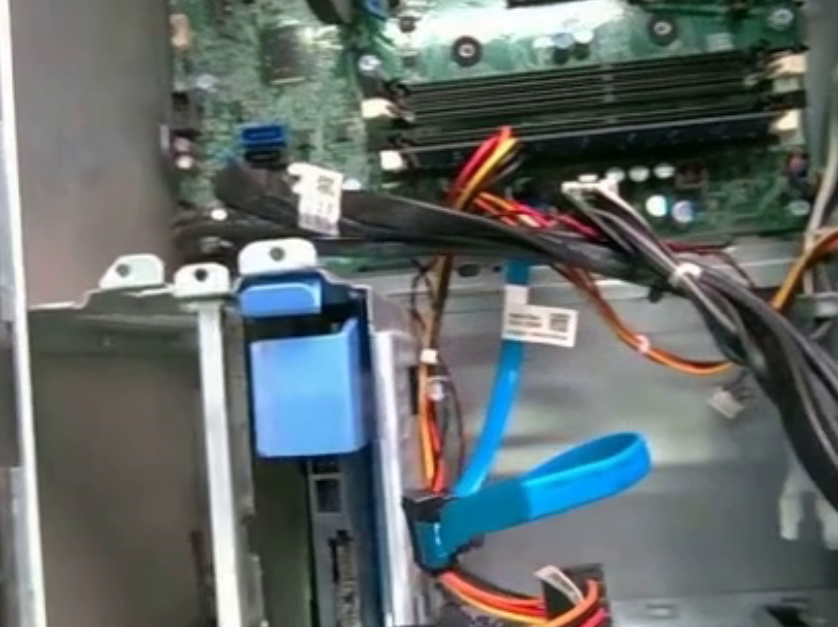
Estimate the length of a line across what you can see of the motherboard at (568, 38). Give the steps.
Actual size ≈ 24.3 cm
Opposite edges: (172, 38), (799, 38)
Size in pixels = 799 - 172 = 627 px
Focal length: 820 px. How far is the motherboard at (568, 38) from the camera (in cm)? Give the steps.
Distance from the camera = focal length × actual size / size in pixels = 820 × 24.3 / 627 = 31.8 cm
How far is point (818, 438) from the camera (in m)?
0.203
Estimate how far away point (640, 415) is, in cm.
32.5
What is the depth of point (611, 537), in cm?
32.5
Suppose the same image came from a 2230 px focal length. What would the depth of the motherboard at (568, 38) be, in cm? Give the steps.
Distance from the camera = focal length × actual size / size in pixels = 2230 × 24.3 / 627 = 86.4 cm
